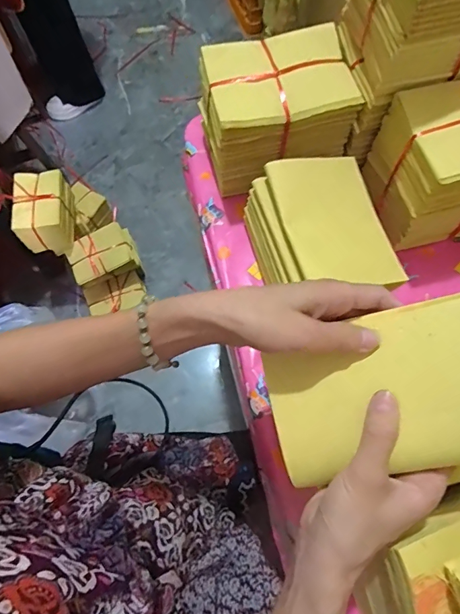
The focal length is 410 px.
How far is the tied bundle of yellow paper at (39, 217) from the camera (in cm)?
108.6
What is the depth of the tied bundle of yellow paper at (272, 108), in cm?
50.2
